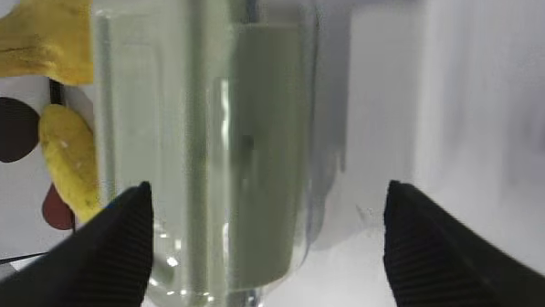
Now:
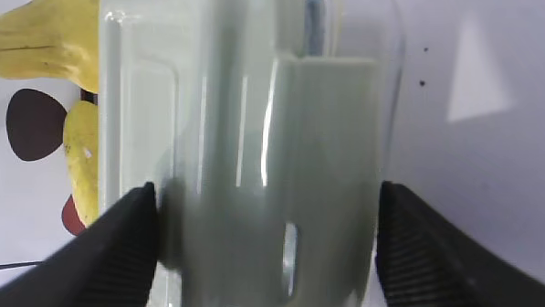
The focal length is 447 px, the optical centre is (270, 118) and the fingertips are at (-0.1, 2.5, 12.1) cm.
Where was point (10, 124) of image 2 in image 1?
out of view
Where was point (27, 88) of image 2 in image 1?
[2, 96]
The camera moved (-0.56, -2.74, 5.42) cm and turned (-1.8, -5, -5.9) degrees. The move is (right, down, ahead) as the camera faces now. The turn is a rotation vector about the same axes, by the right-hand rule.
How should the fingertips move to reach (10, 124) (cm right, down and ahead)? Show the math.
In image 1: out of view, so can't triangulate
Depth by eye ≈ 31.1 cm
Right of the camera ≈ -17.9 cm
Down from the camera ≈ 0.4 cm
From the fingertips = (right, down, depth) - fingertips = (-17.9, 0.4, 31.1) - (-0.1, 2.5, 12.1) = (-17.8, -2.1, 19.0) cm
Between the fingers? no
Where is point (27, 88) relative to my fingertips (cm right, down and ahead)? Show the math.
In image 1: (2, 96)
Lens distortion: small
Without the rotation = (2, 96) rotated by (1.8, 5, 5.9) degrees = (56, 59)
Parallax in x = 56 - 27 = 29 px
Pixels from centre = 56 - 270 = -214 px
Depth = (focal length * move right - pixels from centre * move ahead) / parallax = (447 * (-0.56) - (-214) * 5.42) / 29 = (-250.32 - (-1159.88)) / 29 = 909.56 / 29 = 31.4 cm
Right of the camera ≈ -16.9 cm
Down from the camera ≈ -2.1 cm
From the fingertips = (right, down, depth) - fingertips = (-16.9, -2.1, 31.4) - (-0.1, 2.5, 12.1) = (-16.8, -4.6, 19.3) cm
Between the fingers? no
